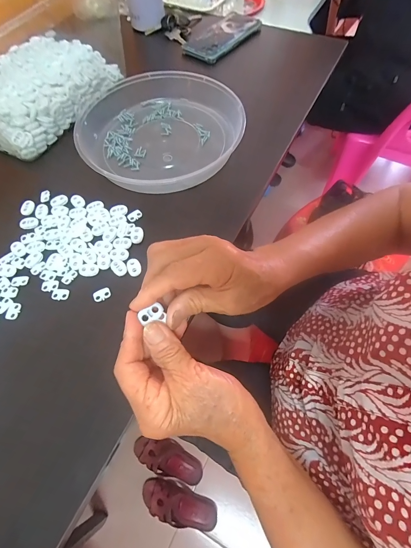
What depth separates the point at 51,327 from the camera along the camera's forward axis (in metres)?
0.302

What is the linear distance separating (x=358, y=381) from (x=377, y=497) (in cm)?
7.9

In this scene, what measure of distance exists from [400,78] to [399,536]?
100.1 cm

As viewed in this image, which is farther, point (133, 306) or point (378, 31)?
point (378, 31)

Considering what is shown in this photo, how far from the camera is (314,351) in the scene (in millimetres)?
325

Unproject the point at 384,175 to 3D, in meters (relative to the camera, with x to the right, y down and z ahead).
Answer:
(0.949, -0.523, 1.480)

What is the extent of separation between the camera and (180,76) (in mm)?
445

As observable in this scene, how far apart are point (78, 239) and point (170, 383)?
23.1cm

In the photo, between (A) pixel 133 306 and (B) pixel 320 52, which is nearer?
(A) pixel 133 306

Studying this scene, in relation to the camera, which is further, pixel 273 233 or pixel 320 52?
pixel 273 233

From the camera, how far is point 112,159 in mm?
414

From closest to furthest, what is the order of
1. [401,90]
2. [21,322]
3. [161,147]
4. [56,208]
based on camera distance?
[21,322] < [56,208] < [161,147] < [401,90]

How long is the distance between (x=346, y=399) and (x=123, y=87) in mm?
531

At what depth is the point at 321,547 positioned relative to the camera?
0.215 m

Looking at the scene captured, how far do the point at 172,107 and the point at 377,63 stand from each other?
697 millimetres

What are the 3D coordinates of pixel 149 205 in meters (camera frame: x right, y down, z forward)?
(-0.075, -0.092, 0.374)

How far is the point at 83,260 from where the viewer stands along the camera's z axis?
0.332 meters

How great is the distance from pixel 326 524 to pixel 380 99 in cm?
97.3

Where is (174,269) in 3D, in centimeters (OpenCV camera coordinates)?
(-2.4, -0.3, 21.2)

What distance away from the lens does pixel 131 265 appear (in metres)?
0.326

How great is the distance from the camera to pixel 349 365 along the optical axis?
26.4 cm

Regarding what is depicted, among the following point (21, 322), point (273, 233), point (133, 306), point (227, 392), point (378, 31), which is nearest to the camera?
point (227, 392)

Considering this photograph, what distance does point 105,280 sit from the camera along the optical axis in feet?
1.056
